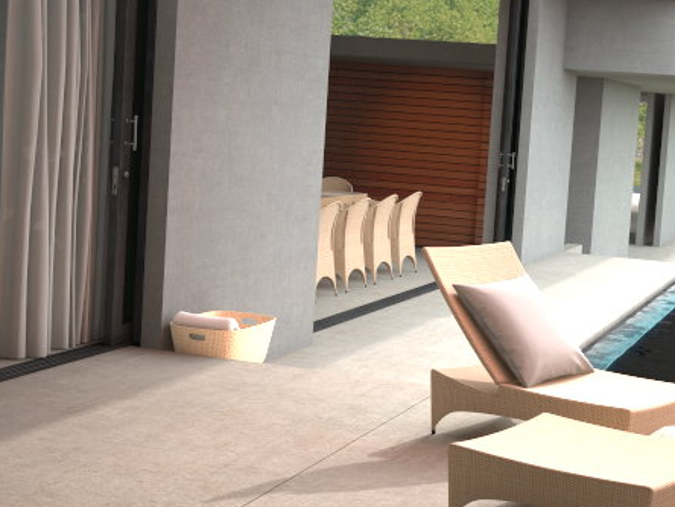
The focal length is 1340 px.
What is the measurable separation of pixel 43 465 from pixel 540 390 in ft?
6.69

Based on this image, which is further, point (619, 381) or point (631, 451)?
point (619, 381)

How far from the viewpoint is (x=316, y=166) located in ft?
31.1

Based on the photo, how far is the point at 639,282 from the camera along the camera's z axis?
14575 millimetres

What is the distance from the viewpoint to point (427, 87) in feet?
66.4

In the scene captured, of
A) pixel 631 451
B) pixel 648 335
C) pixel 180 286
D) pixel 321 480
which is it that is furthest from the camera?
pixel 648 335

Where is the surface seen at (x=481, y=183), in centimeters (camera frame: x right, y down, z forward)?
(215, -105, 1997)

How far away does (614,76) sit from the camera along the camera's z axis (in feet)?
59.4

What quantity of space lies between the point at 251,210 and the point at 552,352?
3.12m

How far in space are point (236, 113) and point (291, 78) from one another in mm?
814

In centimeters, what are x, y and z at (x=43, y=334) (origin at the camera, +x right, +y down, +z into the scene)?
(-151, 41, 715)

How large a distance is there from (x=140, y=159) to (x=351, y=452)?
2.73 metres

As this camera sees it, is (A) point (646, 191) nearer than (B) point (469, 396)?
No

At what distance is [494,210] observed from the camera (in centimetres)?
1537

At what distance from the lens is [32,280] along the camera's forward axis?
7.13 m

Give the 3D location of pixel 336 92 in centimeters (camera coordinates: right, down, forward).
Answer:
(0, -268, 2239)

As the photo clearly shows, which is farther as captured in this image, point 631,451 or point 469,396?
point 469,396

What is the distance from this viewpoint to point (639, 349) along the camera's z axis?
10.3 metres

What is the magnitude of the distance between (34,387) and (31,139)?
1.28m

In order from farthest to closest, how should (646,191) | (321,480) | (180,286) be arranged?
(646,191), (180,286), (321,480)

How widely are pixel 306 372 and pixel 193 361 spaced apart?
2.04ft

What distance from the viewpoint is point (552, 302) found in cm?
1262

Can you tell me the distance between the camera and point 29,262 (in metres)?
7.12
